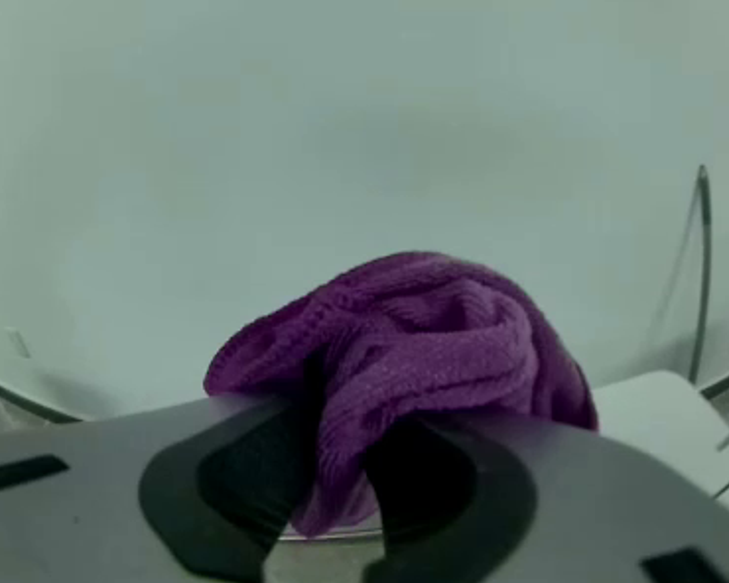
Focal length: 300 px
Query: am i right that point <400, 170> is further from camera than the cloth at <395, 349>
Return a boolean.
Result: True
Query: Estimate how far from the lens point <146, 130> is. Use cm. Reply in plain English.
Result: In this image, the depth of point <146, 130> is roughly 38.2 centimetres.
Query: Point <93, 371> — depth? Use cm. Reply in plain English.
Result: Point <93, 371> lies at roughly 62.6 centimetres from the camera.
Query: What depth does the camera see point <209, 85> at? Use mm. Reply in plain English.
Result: In this image, the depth of point <209, 85> is roughly 357 millimetres.
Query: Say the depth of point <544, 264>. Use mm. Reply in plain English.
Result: Relative to the camera, point <544, 264> sits at a depth of 503 millimetres.
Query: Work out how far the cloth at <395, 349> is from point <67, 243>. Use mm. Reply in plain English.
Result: Taking depth into account, the cloth at <395, 349> and point <67, 243> are 759 millimetres apart.
